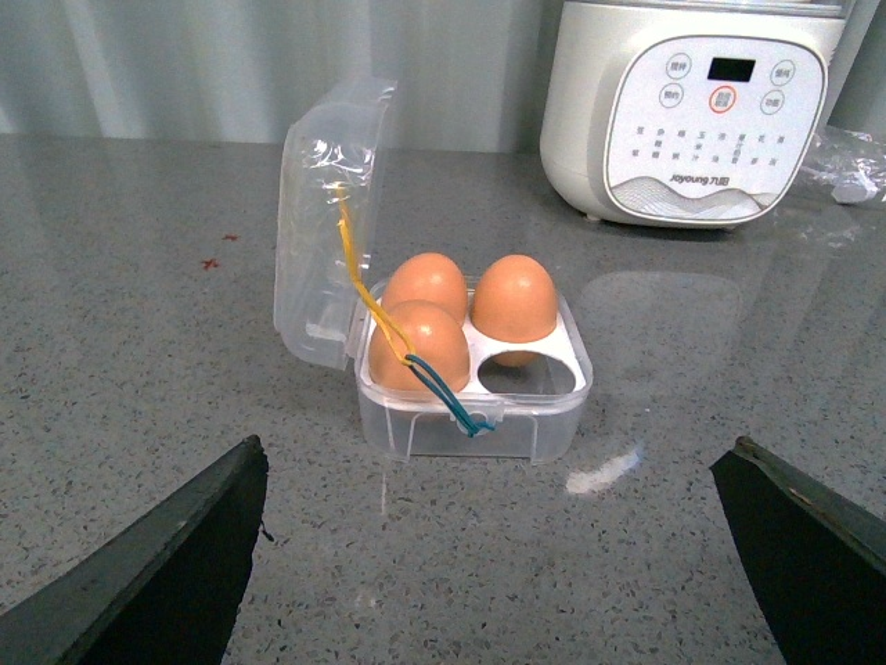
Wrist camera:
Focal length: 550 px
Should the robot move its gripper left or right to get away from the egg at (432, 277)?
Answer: Right.
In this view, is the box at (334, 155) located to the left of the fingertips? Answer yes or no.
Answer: Yes.
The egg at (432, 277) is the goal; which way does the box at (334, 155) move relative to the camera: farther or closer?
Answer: Farther.
